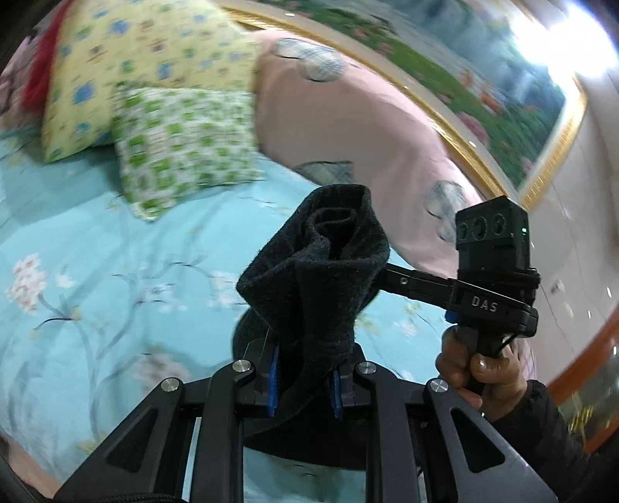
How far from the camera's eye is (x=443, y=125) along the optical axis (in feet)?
2.19

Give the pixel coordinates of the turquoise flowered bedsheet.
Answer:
(97, 301)

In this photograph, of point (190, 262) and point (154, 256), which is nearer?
point (154, 256)

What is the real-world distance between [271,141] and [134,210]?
0.43 meters

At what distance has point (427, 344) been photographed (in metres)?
0.48

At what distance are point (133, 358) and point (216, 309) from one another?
12.2 cm

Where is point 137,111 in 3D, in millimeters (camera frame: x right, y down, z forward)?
(-252, -225, 240)

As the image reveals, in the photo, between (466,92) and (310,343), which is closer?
(310,343)

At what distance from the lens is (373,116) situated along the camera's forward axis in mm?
516

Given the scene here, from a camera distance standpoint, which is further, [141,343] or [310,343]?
[141,343]

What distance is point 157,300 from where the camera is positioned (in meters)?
0.23

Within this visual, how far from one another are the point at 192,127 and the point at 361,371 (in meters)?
0.42

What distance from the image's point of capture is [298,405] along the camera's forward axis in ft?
0.30

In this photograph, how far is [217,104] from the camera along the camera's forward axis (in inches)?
14.77

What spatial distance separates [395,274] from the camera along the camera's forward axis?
0.14 meters

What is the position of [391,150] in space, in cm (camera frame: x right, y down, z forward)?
(23.1, -29.1, 55.6)

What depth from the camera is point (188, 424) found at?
0.195 feet

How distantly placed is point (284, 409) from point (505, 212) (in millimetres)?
194
